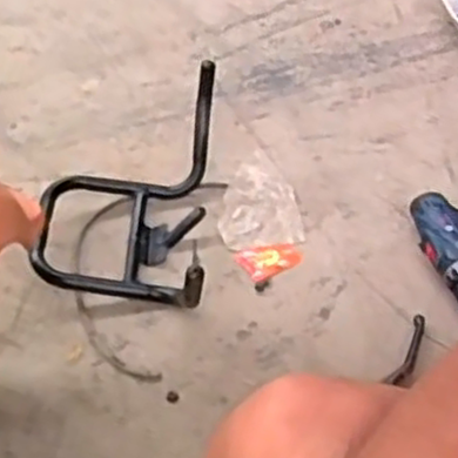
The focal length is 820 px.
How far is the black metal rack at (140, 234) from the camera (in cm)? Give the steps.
Endpoints: (201, 62), (199, 300)
True size ~ 29.1 cm
Size in the image = sqrt((201 - 199)**2 + (300 - 62)**2) = 238 px
Depth = focal length * true size / size in the image = 820 * 29.1 / 238 = 100.3 cm
